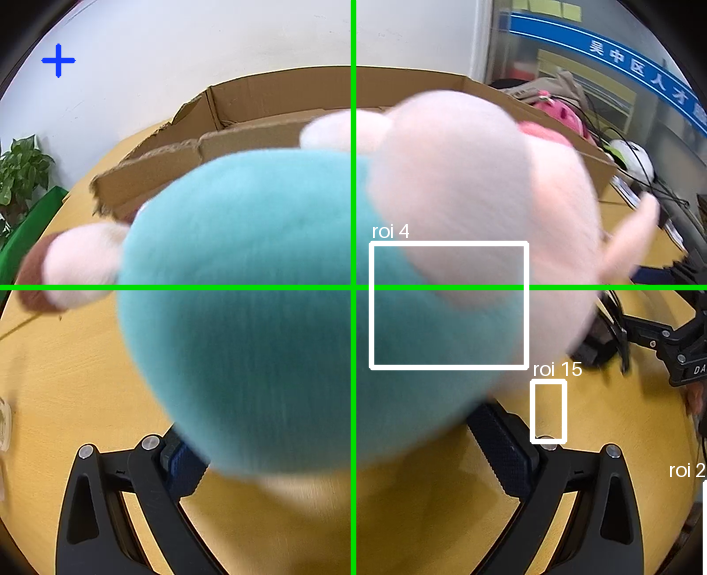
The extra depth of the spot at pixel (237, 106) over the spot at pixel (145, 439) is 224 mm.
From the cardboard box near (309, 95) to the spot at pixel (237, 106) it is 104 mm.
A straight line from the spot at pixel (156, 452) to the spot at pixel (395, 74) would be 443 mm long.
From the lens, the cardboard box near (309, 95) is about 295 mm away.
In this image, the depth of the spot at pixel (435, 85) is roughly 295 mm.
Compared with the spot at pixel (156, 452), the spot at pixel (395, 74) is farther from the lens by 216 mm.
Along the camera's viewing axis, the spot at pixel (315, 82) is 274 mm out.
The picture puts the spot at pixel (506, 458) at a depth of 65 mm.
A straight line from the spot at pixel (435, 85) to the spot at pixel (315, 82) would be 180 mm long.
